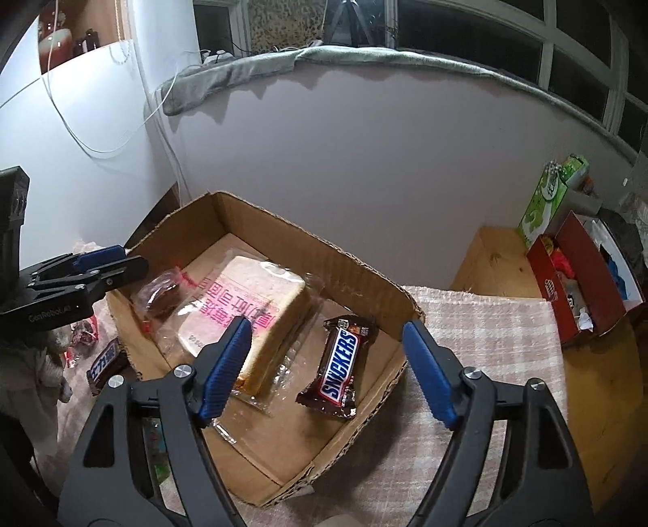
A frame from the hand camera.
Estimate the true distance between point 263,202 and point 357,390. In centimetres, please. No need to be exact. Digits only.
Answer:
64
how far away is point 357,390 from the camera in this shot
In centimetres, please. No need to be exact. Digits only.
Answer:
17
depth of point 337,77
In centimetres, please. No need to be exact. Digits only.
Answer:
43
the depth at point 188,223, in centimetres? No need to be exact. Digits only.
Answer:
26
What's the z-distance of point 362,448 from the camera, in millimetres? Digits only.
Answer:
145
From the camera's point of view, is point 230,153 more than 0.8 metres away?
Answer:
No.
